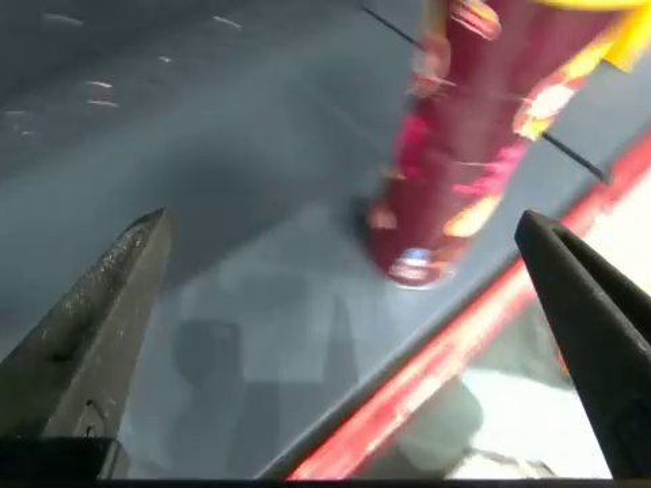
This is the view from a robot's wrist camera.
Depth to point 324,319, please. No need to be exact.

About 27 centimeters.

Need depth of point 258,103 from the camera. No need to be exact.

About 35 centimeters.

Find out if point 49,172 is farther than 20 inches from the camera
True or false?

False.

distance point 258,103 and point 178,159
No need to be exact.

About 8 centimeters.

